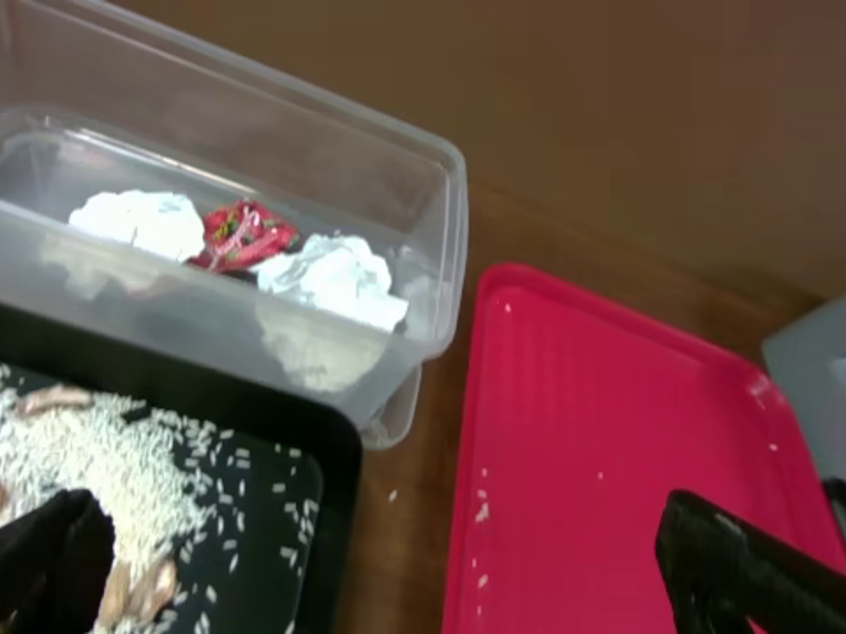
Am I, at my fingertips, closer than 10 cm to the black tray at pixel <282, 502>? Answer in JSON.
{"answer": false}
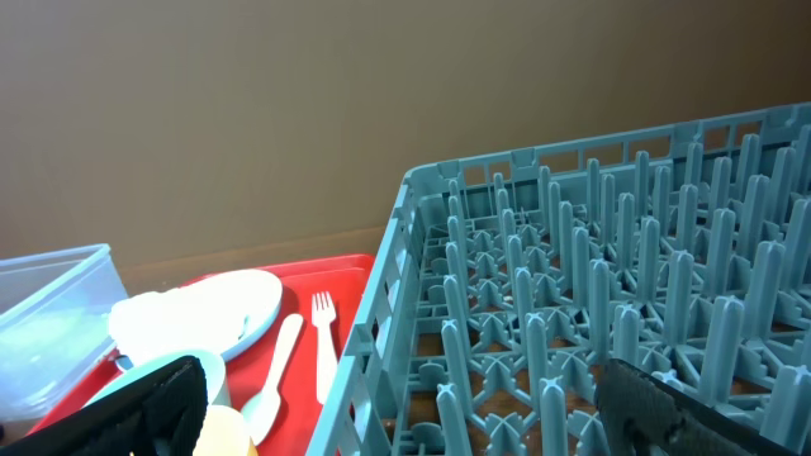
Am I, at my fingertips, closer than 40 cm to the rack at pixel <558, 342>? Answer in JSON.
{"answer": true}
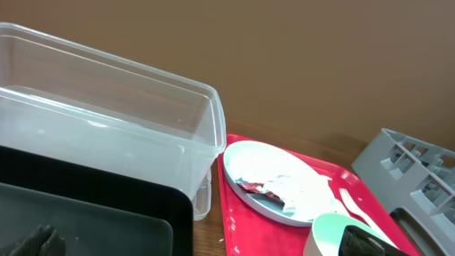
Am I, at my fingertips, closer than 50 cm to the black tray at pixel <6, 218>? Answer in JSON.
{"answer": true}
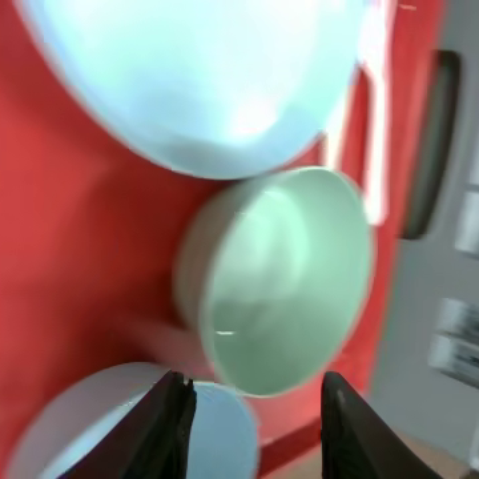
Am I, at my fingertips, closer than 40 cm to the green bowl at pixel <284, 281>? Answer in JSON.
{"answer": true}
